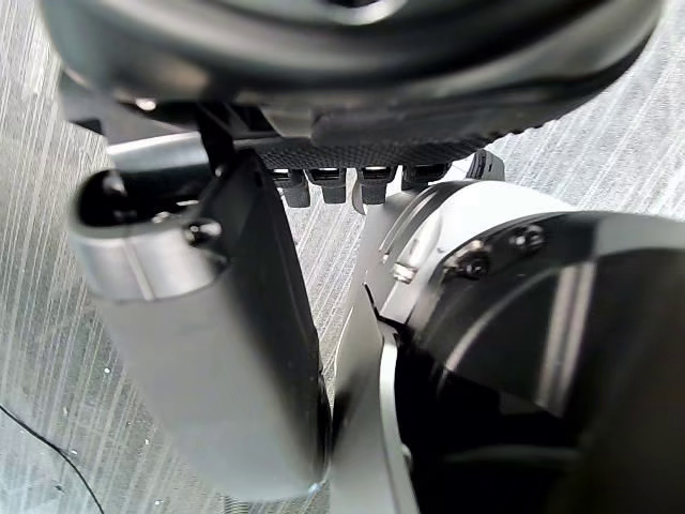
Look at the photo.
From the lens, pixel (x=588, y=162) is about 58 cm away.
From the lens, pixel (x=41, y=459) is about 79 cm away.
From the lens, pixel (x=277, y=217) is about 7 cm away.
From the lens, pixel (x=460, y=145) is about 9 cm away.
From the lens, pixel (x=216, y=224) is about 5 cm away.
